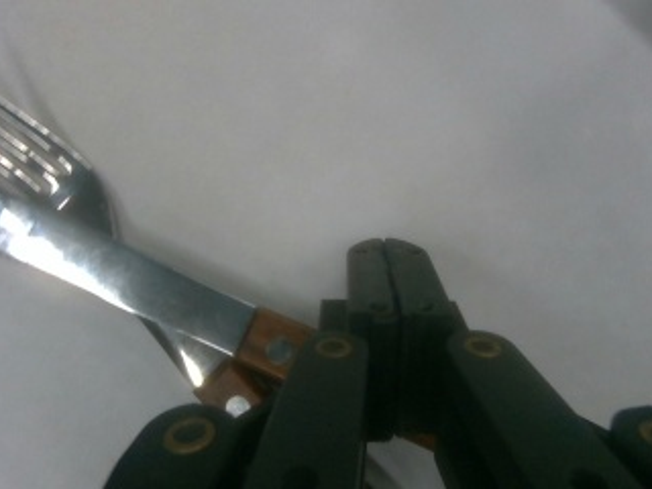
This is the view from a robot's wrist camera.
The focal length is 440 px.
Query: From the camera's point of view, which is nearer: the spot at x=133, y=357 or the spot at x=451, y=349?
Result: the spot at x=451, y=349
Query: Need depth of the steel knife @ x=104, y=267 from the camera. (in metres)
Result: 0.113 m
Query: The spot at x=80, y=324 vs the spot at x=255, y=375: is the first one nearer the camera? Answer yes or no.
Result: no
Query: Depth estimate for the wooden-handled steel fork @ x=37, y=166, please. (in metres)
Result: 0.121 m
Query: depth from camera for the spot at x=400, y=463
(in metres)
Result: 0.107 m
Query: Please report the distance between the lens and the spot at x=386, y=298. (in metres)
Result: 0.078 m
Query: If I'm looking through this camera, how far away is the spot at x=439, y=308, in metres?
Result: 0.075 m
